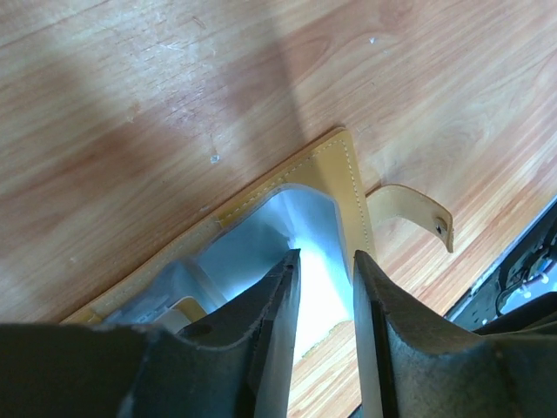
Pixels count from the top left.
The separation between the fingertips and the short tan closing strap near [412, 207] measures 51 mm.
